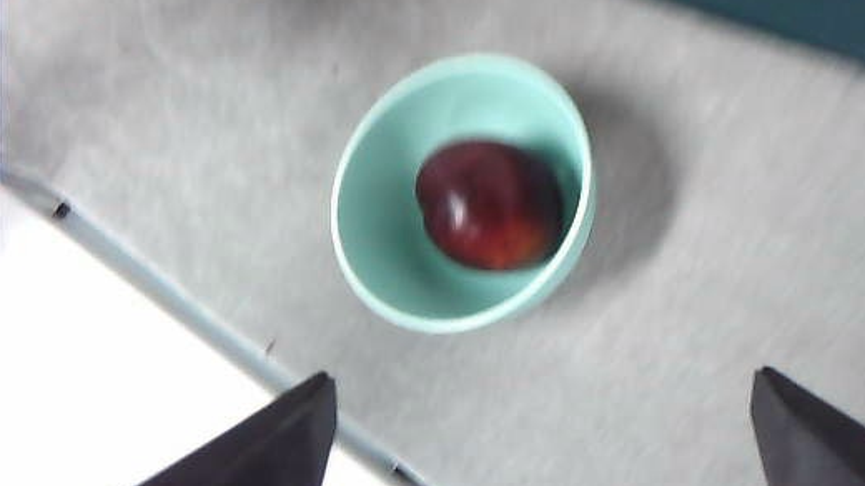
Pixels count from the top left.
1. Check whether the end effector's approach axis comes within 40 millimetres of the teal bowl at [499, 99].
Yes.
2. Along the approach vector, what's the offset from the TCP to the teal bowl? No need to be exact.
231 millimetres.
